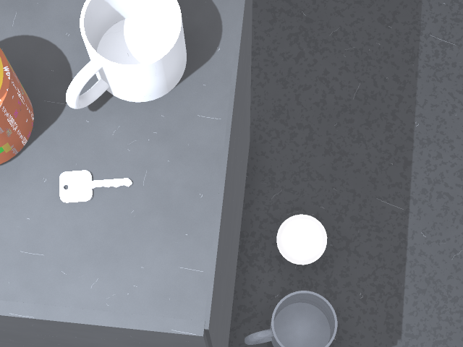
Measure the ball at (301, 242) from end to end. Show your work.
Actual span ≈ 6.6 cm
Edges: (301, 215), (301, 264)
Span in pixels = 264 − 215 = 49 px
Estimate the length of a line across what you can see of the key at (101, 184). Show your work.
Actual span ≈ 5.9 cm
Edges: (59, 188), (132, 182)
Span in pixels = √((132 − 59)² + (188 − 182)²) = 73 px
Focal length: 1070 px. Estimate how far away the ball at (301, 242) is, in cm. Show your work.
Depth = focal length × actual span ÷ span in pixels = 1070 × 6.6 ÷ 49 = 144.1 cm
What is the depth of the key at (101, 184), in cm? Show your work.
Depth = focal length × actual span ÷ span in pixels = 1070 × 5.9 ÷ 73 = 86.5 cm
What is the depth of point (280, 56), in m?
1.559
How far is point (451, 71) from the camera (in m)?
1.549
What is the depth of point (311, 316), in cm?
144.9
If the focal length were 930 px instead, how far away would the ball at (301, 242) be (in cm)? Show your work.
Depth = focal length × actual span ÷ span in pixels = 930 × 6.6 ÷ 49 = 125.3 cm
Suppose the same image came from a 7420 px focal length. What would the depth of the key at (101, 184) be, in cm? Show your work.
Depth = focal length × actual span ÷ span in pixels = 7420 × 5.9 ÷ 73 = 599.7 cm
